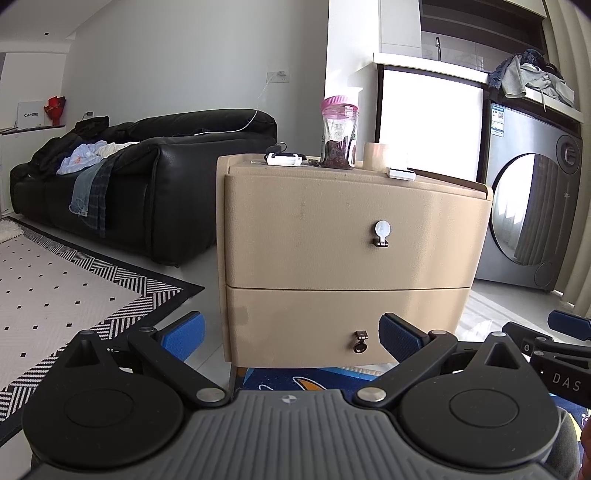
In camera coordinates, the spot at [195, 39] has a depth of 67 in.
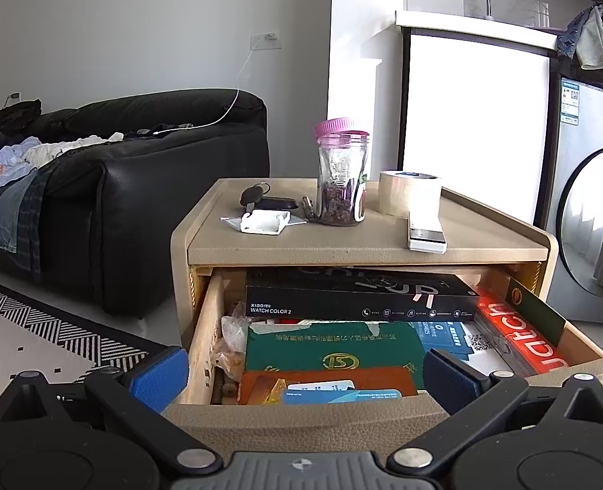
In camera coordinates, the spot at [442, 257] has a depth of 14 in.
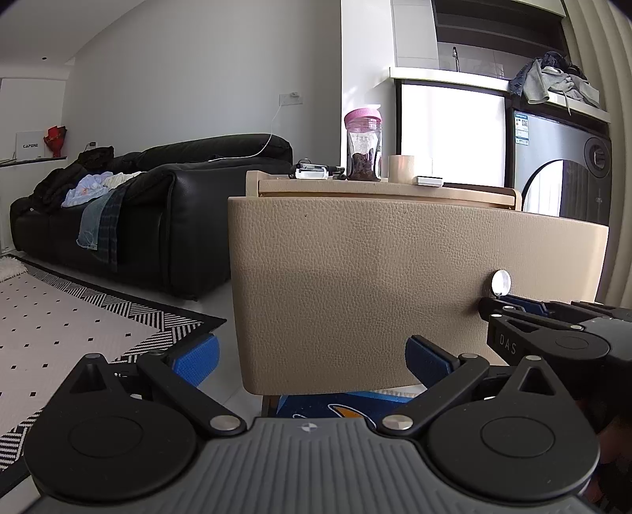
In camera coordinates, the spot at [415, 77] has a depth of 38 in.
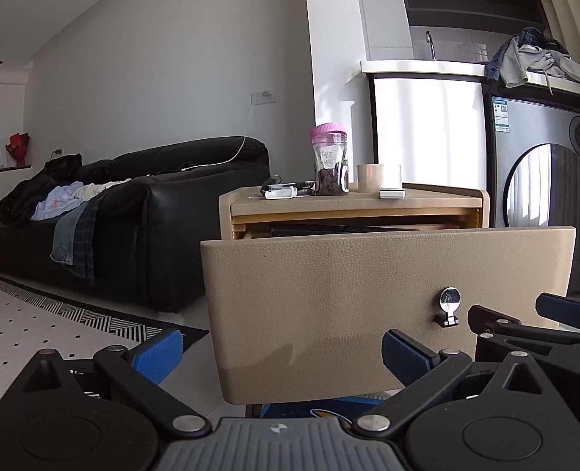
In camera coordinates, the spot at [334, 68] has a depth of 50 in.
